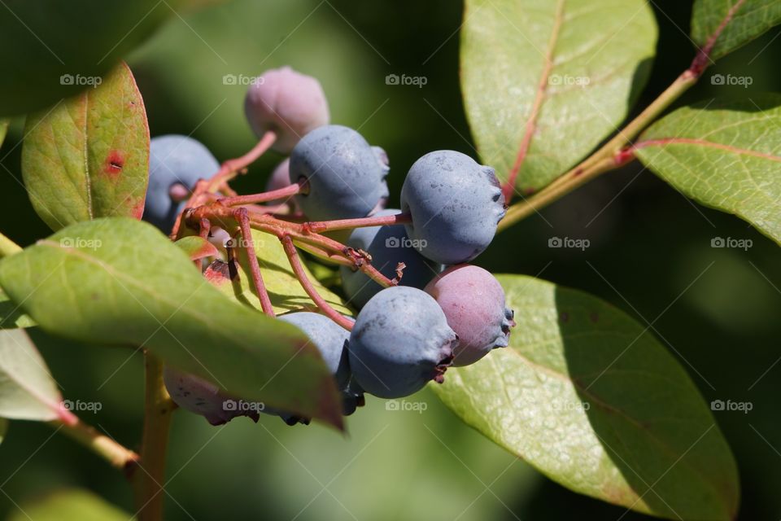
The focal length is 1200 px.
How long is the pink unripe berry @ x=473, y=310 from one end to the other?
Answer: 1.1 cm
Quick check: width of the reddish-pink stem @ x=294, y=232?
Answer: 0.2 cm
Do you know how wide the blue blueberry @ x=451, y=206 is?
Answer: 1.3 cm
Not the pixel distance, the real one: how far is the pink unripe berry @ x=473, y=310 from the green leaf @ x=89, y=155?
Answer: 5.1 cm
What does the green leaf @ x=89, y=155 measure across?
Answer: 1.7 cm
